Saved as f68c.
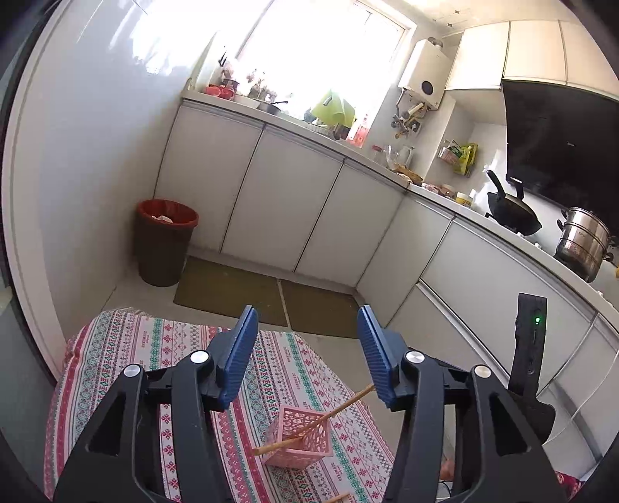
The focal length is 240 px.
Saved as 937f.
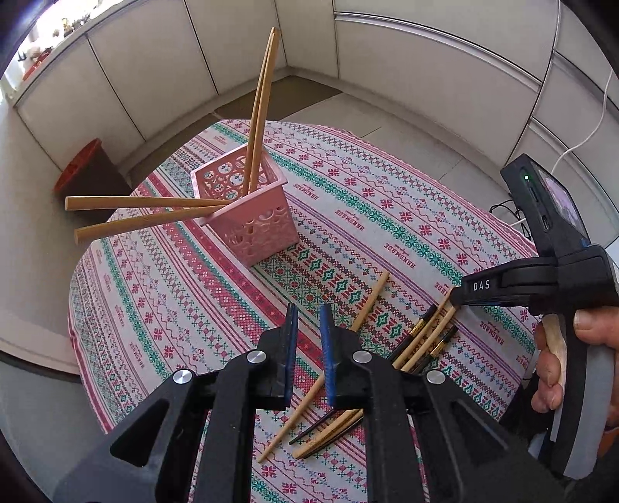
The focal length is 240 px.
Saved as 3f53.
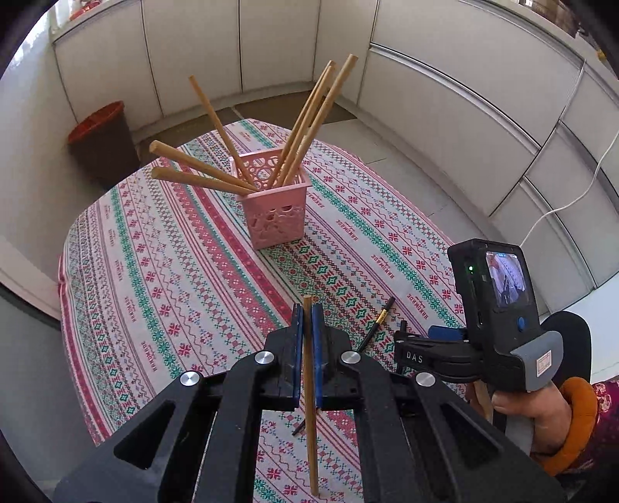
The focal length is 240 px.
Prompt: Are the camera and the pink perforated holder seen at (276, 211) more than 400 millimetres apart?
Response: No

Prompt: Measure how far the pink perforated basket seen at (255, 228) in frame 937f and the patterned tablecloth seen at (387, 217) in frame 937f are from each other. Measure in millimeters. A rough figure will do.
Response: 157

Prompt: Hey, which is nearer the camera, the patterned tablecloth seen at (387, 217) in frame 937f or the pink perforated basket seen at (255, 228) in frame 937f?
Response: pink perforated basket

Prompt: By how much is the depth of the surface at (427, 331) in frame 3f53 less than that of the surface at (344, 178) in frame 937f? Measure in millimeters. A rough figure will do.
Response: 43

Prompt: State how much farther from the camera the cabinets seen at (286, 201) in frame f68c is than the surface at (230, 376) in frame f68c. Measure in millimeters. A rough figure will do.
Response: 1033

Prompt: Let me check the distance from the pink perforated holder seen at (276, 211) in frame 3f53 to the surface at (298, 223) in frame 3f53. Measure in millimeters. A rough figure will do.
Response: 44

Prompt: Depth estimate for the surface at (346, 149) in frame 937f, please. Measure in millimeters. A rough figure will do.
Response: 341

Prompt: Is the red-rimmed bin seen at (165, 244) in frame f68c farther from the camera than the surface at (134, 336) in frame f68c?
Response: Yes

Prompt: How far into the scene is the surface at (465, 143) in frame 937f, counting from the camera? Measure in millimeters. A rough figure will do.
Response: 611

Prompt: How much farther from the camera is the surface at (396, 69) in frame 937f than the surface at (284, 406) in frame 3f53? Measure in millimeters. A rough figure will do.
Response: 521

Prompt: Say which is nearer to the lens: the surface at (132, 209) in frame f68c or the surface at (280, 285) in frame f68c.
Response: surface at (132, 209) in frame f68c

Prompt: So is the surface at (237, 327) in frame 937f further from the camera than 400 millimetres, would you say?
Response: No

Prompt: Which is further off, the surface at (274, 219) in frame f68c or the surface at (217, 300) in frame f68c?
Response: surface at (274, 219) in frame f68c

